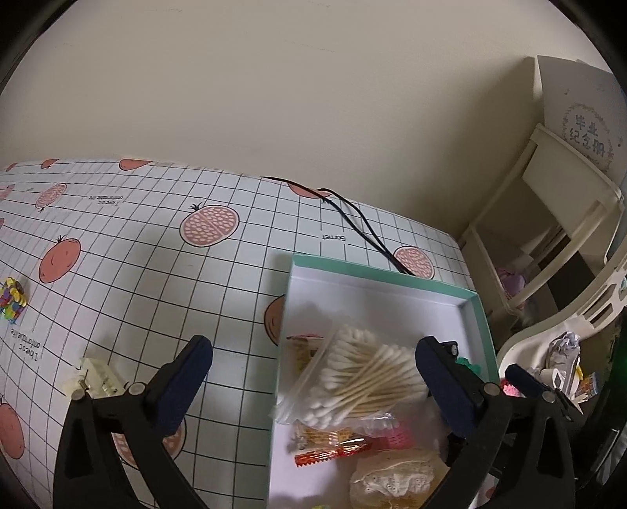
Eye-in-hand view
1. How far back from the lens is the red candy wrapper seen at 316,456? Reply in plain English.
Estimated at 12.8 cm.
